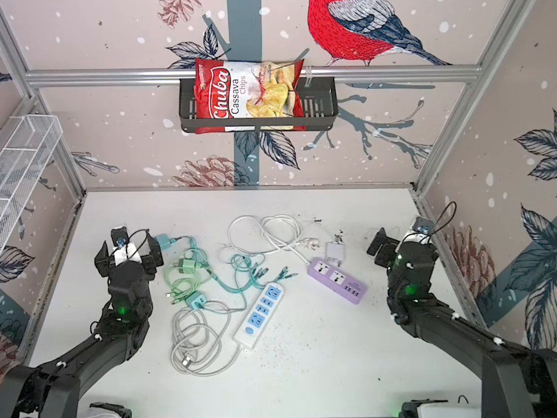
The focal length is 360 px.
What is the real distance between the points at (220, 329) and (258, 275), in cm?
18.7
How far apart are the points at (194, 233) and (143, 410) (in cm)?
50.2
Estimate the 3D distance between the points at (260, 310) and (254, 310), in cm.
1.4
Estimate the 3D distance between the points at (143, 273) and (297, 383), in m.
0.461
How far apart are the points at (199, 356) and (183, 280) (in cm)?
21.5
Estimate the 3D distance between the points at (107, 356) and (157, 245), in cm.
27.8
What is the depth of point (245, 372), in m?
0.849
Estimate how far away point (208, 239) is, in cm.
109.9
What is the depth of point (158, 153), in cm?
120.0
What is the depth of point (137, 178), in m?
1.267
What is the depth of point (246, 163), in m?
1.231
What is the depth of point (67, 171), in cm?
120.0
